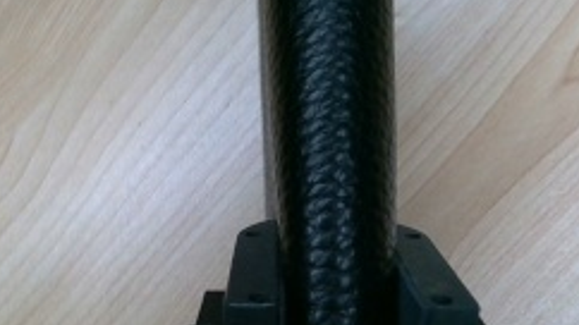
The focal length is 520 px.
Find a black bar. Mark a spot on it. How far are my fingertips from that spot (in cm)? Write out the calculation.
Where the fingertips would meet: at (322, 269), depth ≈ 11.4 cm
Black bar: at (331, 92), depth ≈ 8.6 cm
Ahead = object depth − fingertip depth = 8.6 − 11.4 = -2.8 cm
Right of the fingertips ≈ -0.1 cm
Down from the fingertips ≈ -3.1 cm
Distance = √(ahead² + right² + down²) = √((-2.8)² + (-0.1)² + (-3.1)²) = 4.2 cm
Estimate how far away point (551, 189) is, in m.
0.155
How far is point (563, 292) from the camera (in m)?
0.153
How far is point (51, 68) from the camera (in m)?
0.189
